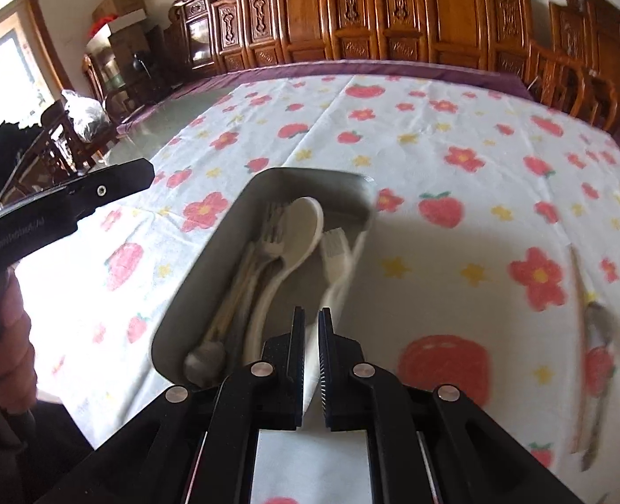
A string stretched from the spot at (459, 213) to the spot at (272, 97) would measure nineteen inches.
The distance between the lens and the spot at (106, 191) is four inches.
In the comparison between the spot at (414, 205) and the spot at (237, 155), the closer to the camera is the spot at (414, 205).
The depth of the spot at (281, 246) is ten inches.
